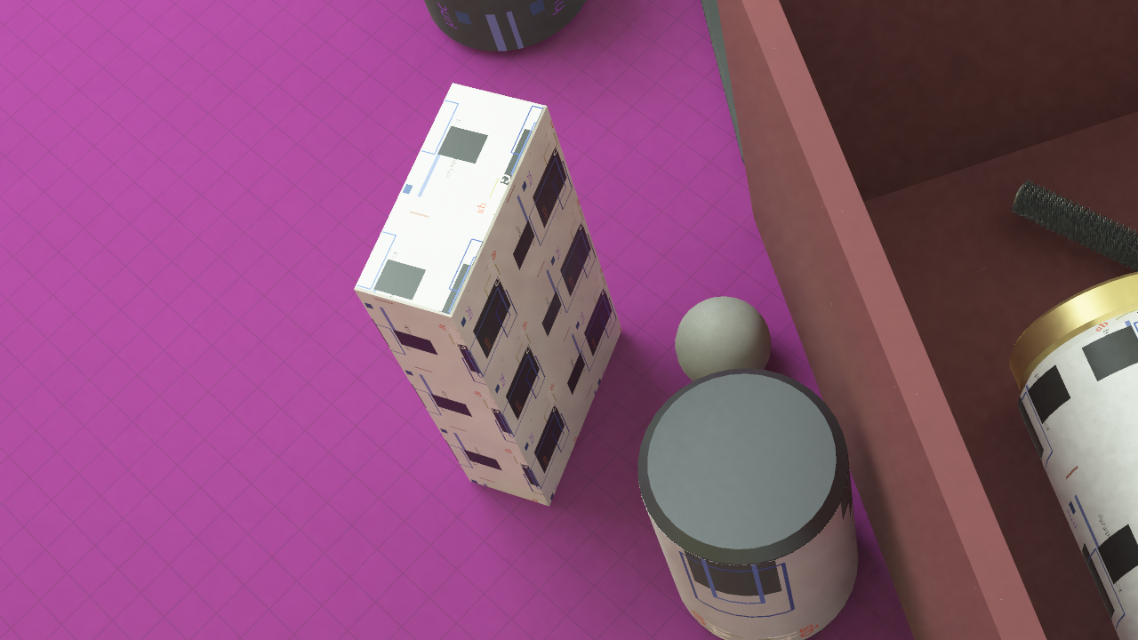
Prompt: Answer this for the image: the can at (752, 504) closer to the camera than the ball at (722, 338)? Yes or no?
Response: Yes

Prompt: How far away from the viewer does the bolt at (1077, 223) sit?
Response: 74.4 cm

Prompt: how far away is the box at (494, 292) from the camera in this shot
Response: 63.2 cm

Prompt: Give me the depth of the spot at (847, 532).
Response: 66.1 cm

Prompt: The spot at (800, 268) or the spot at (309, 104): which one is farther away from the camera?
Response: The spot at (309, 104)

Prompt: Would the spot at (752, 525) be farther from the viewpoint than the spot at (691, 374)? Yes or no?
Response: No

